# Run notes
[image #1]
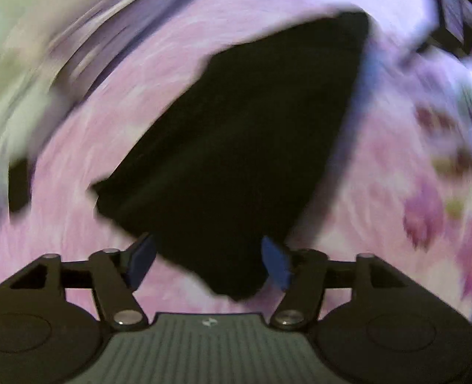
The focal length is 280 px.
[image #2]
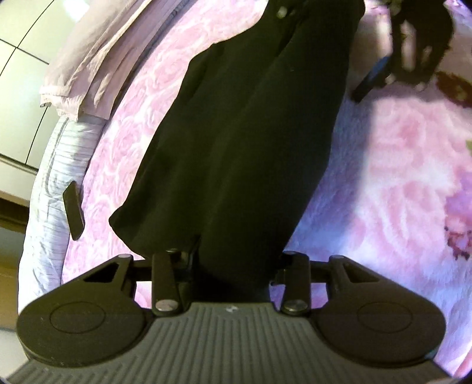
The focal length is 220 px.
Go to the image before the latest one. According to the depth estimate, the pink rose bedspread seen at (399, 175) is 23.0 cm from the camera.
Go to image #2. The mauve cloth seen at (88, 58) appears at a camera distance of 41.6 cm.
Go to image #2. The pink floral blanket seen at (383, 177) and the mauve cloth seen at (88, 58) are 68.5 cm apart.
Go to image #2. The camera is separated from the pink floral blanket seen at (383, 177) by 13.7 cm.
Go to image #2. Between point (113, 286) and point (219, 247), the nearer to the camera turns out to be point (113, 286).
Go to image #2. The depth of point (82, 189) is 52.4 cm.
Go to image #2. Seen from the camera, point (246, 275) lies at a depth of 10.3 cm.
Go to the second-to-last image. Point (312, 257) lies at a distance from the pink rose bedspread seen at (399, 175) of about 18.8 cm.
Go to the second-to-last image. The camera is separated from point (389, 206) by 22.4 cm.
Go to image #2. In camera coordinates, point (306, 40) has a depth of 10.1 cm.
